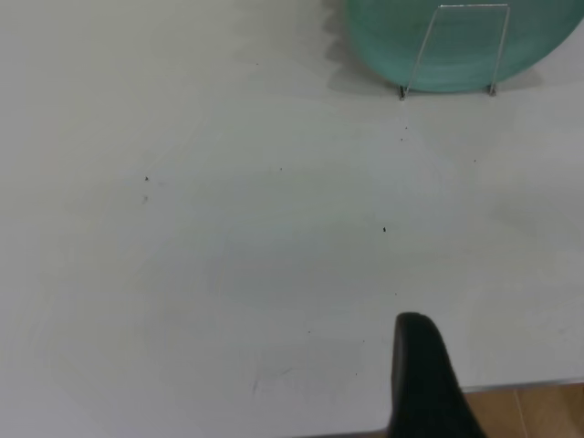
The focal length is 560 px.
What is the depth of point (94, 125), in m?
0.536
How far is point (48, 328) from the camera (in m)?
0.450
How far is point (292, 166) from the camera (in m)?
0.508
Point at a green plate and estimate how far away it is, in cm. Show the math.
Location: (383, 37)
Endpoints: (352, 48), (554, 48)
Size in pixels = 554 − 352 = 202 px
Real size ≈ 17.2 cm
Depth = focal length × real size / size in pixels = 560 × 17.2 / 202 = 47.7 cm
